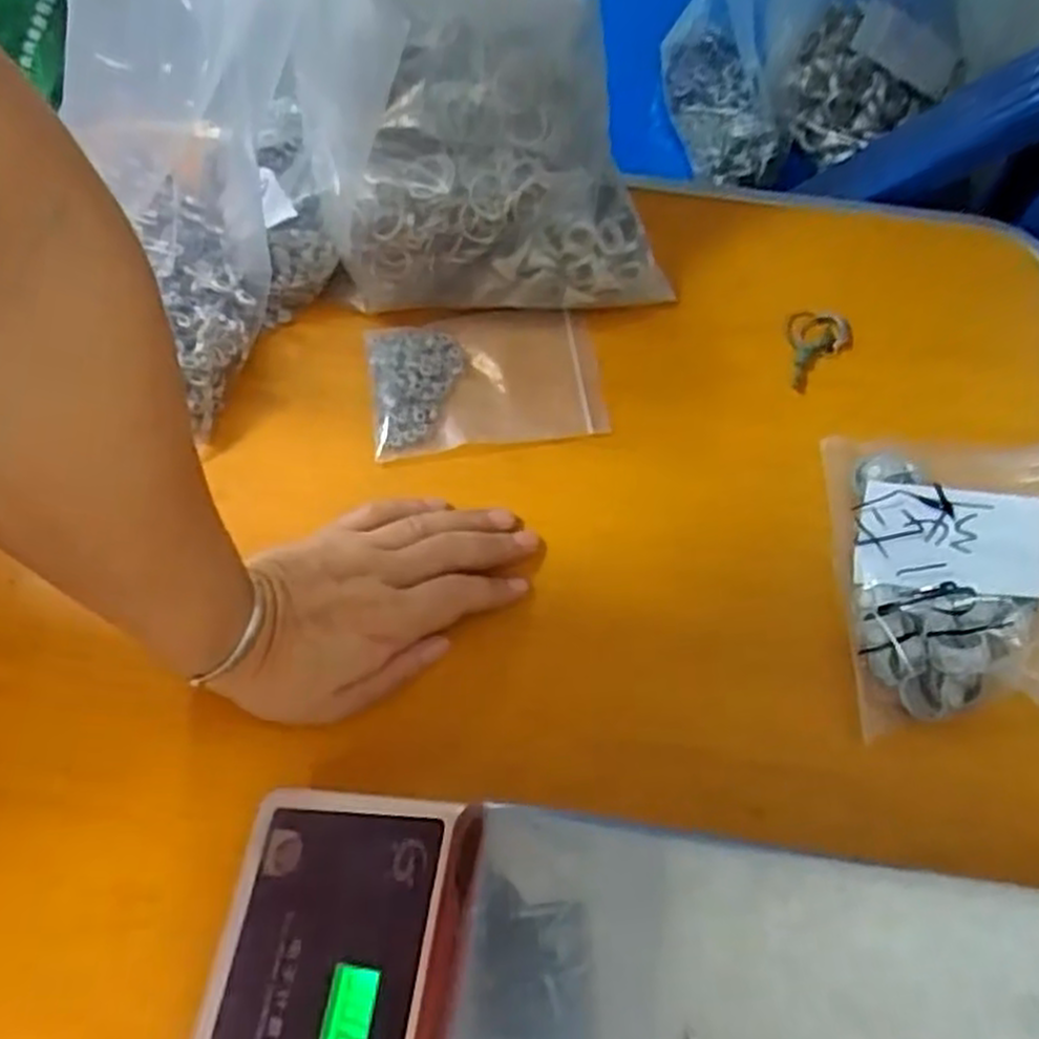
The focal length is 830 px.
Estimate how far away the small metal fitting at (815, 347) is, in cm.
44.2
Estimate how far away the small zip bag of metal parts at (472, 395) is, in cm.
44.0
